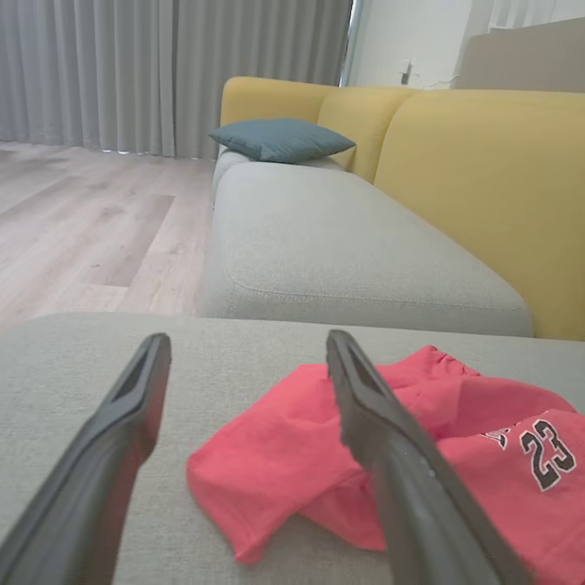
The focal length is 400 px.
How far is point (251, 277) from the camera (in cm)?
64.4
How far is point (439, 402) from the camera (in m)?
0.238
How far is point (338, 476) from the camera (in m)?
0.203
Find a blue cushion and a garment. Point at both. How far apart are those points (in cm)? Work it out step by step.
Blue cushion: at (288, 139), depth ~ 161.6 cm
Garment: at (569, 476), depth ~ 21.9 cm
Offset across the image ~ 79.6 cm
Depth offset = 161.6 - 21.9 = 139.7 cm
Total distance = sqrt(offset across the image**2 + depth offset**2) = sqrt(79.6**2 + 139.7**2) = 160.8 cm
